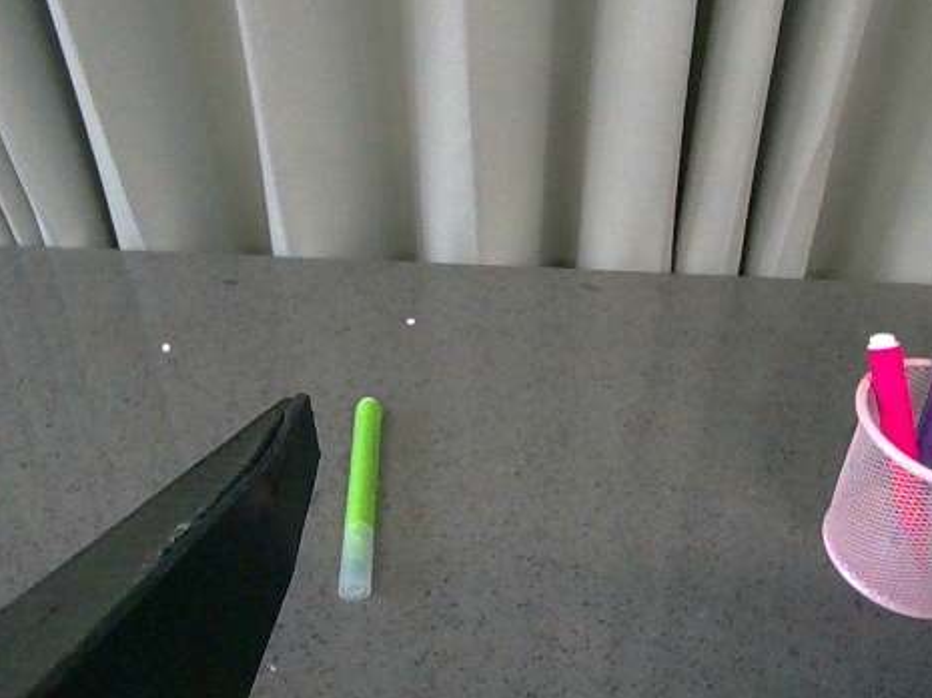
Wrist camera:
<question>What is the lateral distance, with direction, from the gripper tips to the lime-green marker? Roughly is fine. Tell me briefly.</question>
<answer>0.12 meters left, approximately.</answer>
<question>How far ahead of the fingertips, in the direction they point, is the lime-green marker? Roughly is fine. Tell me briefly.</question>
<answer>0.26 meters along the approach axis.</answer>
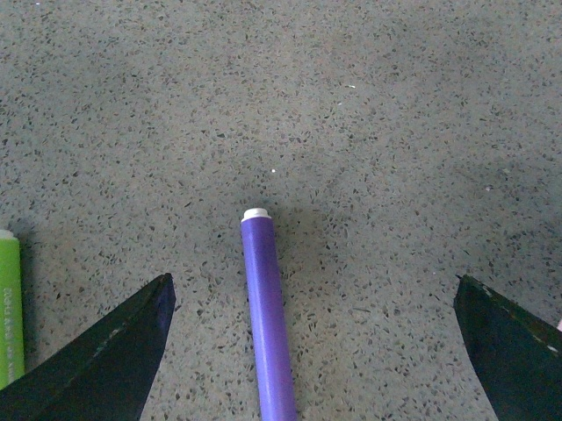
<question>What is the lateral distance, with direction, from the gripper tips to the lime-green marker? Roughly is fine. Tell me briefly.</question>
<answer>0.13 meters left, approximately.</answer>
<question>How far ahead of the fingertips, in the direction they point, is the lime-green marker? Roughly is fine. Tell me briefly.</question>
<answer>0.05 meters along the approach axis.</answer>
